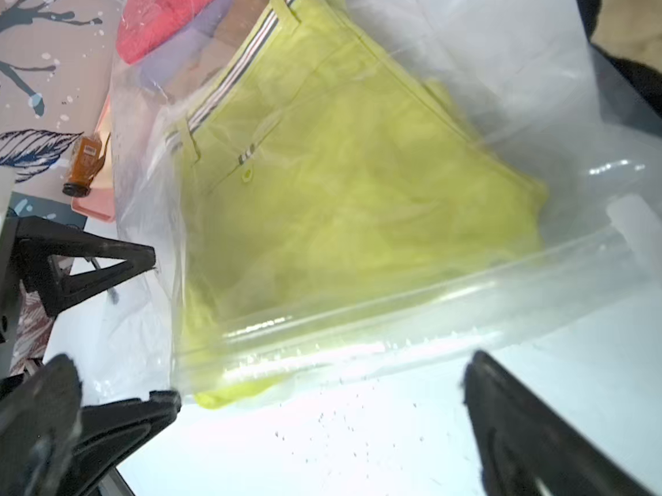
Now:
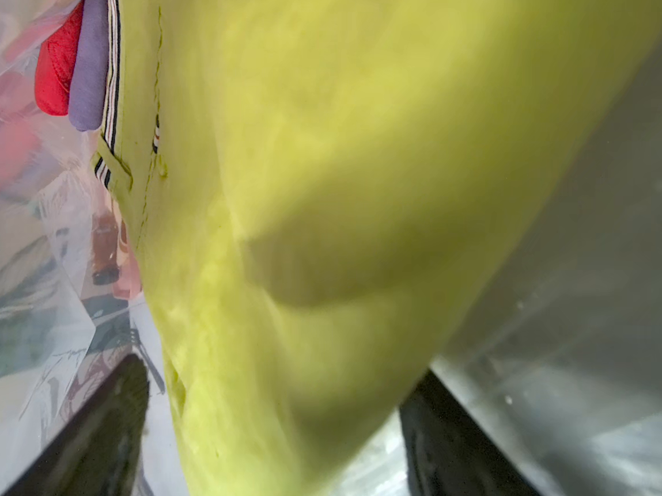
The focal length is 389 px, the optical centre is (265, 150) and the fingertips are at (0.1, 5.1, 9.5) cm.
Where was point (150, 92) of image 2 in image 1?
[251, 128]
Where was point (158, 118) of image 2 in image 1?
[253, 148]
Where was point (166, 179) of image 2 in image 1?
[247, 186]
